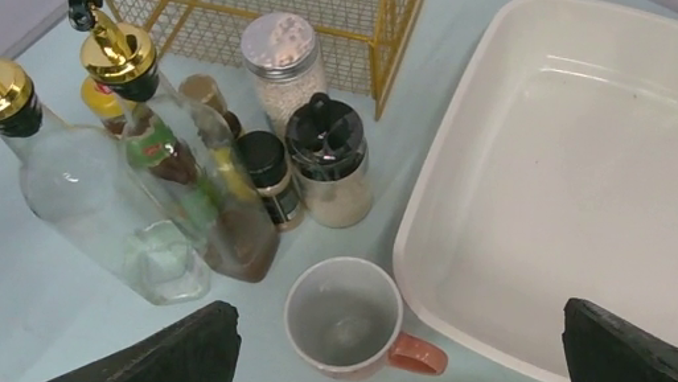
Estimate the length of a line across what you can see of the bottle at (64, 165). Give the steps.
True span ≈ 5.9 cm
Edge pixels: (31, 208), (94, 128)
Span in the image = √((94 − 31)² + (208 − 128)²) = 102 px
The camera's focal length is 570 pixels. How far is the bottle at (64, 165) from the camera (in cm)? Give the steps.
Distance from the camera = focal length × true span / span in the image = 570 × 5.9 / 102 = 33.0 cm
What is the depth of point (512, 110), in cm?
57.2
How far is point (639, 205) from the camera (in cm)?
52.9
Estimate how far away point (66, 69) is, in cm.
60.4
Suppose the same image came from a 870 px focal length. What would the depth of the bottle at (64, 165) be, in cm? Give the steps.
Distance from the camera = focal length × true span / span in the image = 870 × 5.9 / 102 = 50.3 cm
